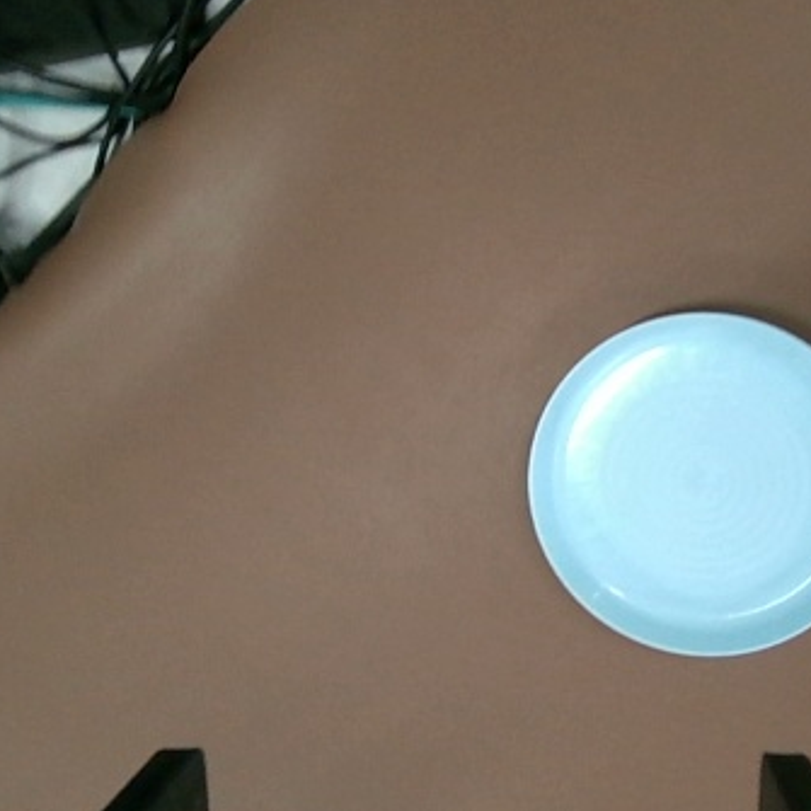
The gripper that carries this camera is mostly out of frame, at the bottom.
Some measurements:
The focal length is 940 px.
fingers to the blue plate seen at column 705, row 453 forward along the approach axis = 339 mm
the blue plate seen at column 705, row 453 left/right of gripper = right
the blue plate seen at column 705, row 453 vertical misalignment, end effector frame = 31 mm up
